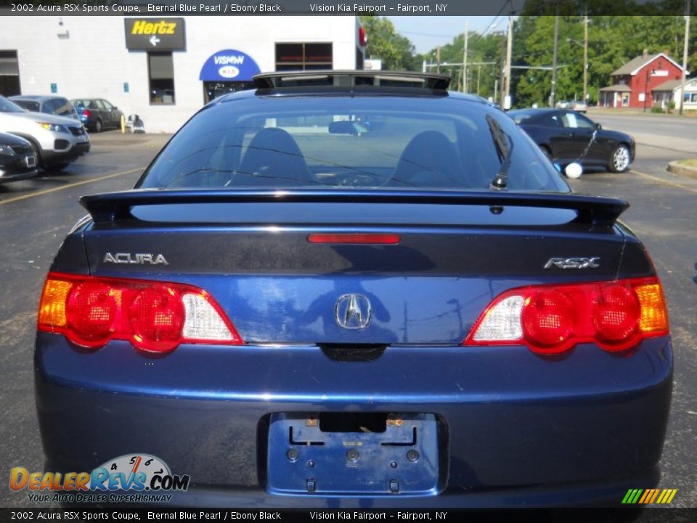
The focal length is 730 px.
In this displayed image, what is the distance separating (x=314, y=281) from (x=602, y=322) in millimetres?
805

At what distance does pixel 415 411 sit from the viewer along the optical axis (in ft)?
6.23

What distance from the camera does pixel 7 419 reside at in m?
3.52

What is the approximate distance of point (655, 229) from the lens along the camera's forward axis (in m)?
9.17

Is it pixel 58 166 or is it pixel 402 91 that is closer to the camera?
pixel 402 91

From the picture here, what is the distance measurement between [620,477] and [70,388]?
60.0 inches

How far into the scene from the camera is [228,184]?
2953 mm

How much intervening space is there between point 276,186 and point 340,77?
4.18ft

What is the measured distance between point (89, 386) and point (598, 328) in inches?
55.1

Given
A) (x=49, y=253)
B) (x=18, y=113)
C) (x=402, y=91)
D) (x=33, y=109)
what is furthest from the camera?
(x=33, y=109)

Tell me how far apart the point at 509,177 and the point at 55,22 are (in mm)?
36987

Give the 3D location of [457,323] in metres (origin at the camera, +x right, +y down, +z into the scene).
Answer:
(0.29, 0.17, 1.96)

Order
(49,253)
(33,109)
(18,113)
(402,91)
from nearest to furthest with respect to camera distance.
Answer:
1. (402,91)
2. (49,253)
3. (18,113)
4. (33,109)

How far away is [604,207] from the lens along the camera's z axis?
2070 mm

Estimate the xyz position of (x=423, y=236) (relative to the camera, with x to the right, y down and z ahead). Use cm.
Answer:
(20, -7, 196)

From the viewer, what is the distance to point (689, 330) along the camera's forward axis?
5.08 metres

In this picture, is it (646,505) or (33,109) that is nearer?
(646,505)

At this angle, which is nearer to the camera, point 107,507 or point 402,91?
point 107,507

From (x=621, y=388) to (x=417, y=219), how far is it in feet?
2.34

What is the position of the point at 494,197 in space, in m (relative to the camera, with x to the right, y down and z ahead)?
(0.42, -0.19, 2.12)

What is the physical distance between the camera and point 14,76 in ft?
119

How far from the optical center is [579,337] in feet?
6.61

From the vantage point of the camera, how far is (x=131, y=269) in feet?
6.62
